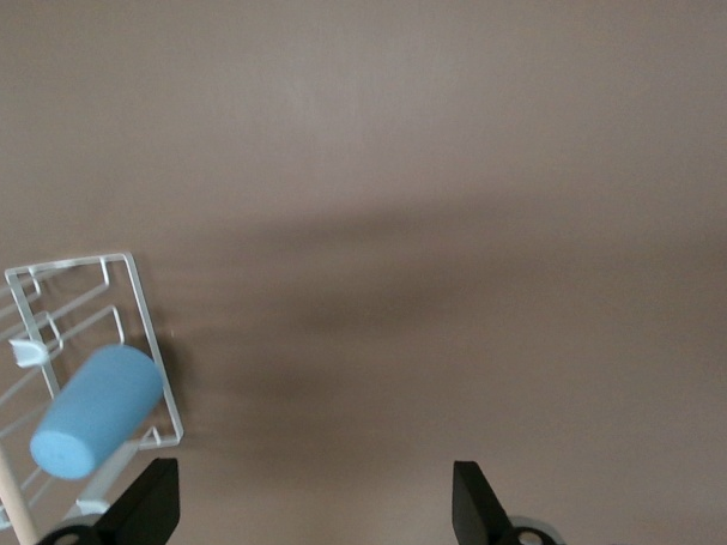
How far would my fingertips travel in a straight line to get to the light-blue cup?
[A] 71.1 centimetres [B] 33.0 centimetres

B

